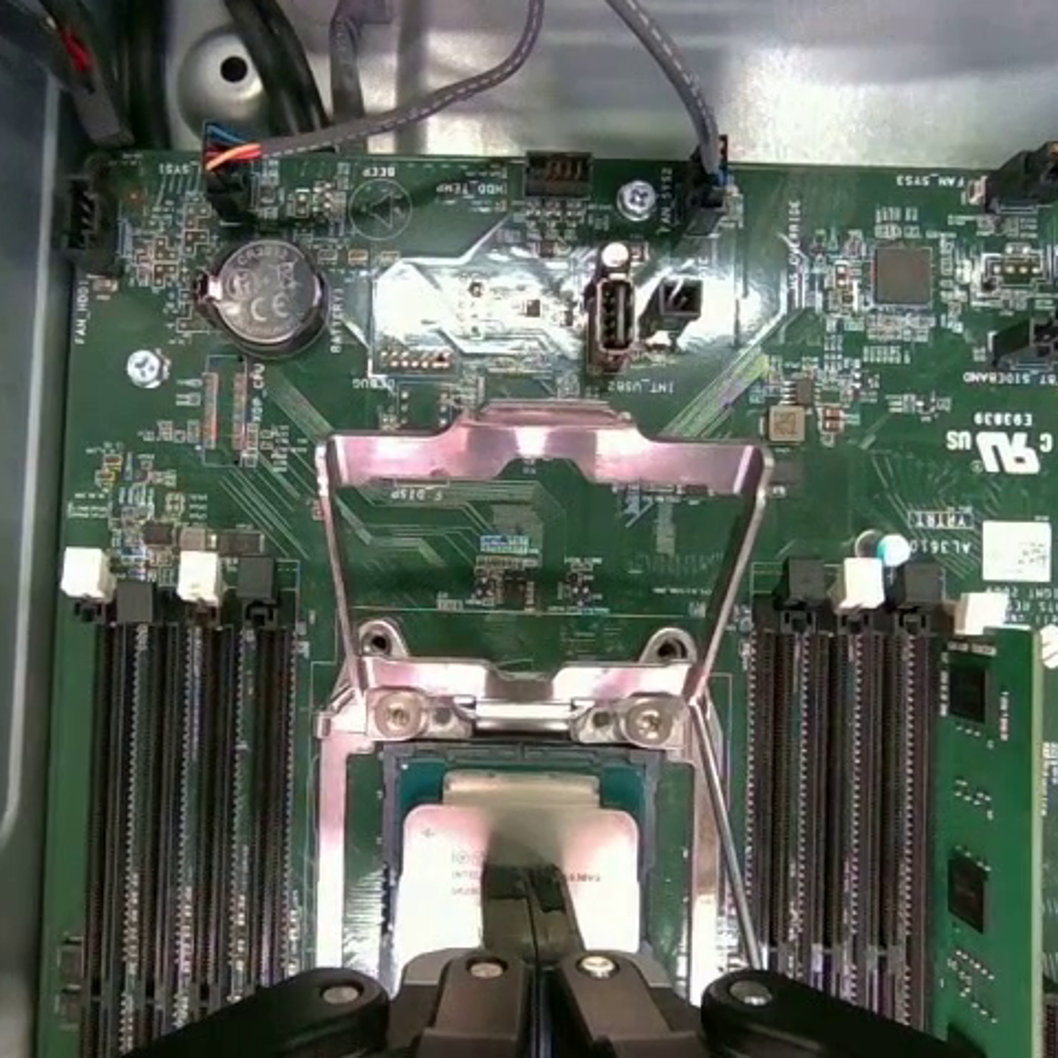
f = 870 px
With pixel x growing to the right, is the x of the green memory module at (990, 836) minus the x of the coin battery at (267, 292) positive or negative?
=> Positive
If columns are counted from the image's left edge, is the coin battery at (267, 292)'s column number minus the green memory module at (990, 836)'s positive or negative?
=> Negative
